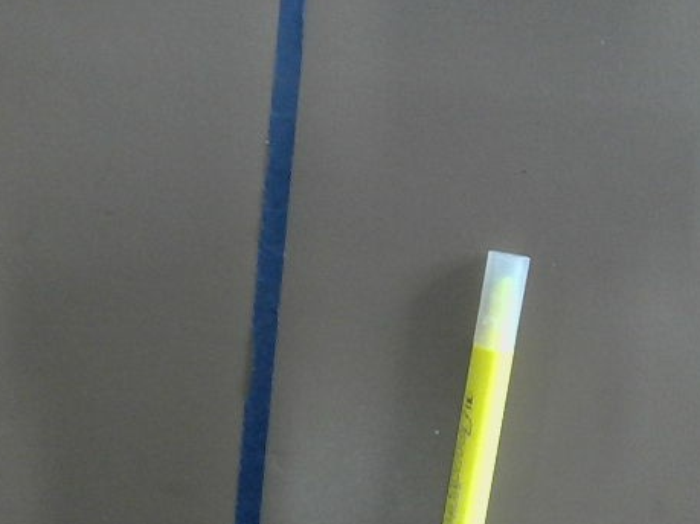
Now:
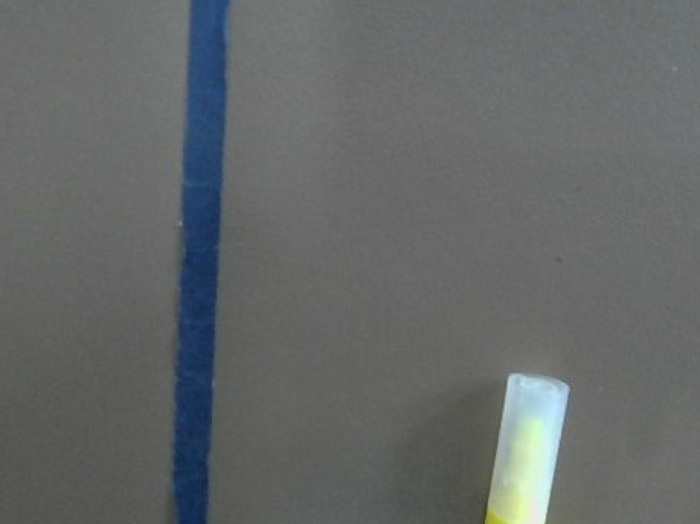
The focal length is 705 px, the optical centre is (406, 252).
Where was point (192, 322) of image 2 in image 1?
[272, 210]
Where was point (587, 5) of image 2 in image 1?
[544, 0]
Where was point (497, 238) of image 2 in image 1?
[482, 156]
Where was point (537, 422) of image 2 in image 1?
[508, 279]
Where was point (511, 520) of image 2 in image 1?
[489, 347]
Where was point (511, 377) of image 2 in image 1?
[490, 252]
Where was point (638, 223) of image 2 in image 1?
[579, 148]
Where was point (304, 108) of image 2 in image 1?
[354, 65]
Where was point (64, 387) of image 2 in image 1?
[182, 254]
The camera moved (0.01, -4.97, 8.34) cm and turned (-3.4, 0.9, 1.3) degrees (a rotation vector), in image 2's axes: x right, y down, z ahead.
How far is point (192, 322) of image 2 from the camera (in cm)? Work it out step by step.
In image 1: (272, 210)
Lens distortion: small
With the camera's turn undone = (272, 210) rotated by (3.4, -0.9, -1.3) degrees = (258, 171)
Disparity in y = 171 - 322 = -151 px
Pixels from centre = 171 - 252 = -81 px
Depth = (focal length * move down - pixels from centre * move ahead) / disparity = (705 * (-4.97) - (-81) * 8.34) / (-151) = (-3503.85 - (-675.54)) / (-151) = -2828.31 / (-151) = 18.7 cm
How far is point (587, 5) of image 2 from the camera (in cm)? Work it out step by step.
In image 1: (544, 0)
Lens distortion: small
With the camera's turn undone = (544, 0) rotated by (3.4, -0.9, -1.3) degrees = (529, -50)
Disparity in x = 529 - 587 = -58 px
Pixels from centre = 529 - 406 = 123 px
Depth = (focal length * move right - pixels from centre * move ahead) / disparity = (705 * 0.01 - 123 * 8.34) / (-58) = (7.05 - 1025.82) / (-58) = -1018.77 / (-58) = 17.6 cm
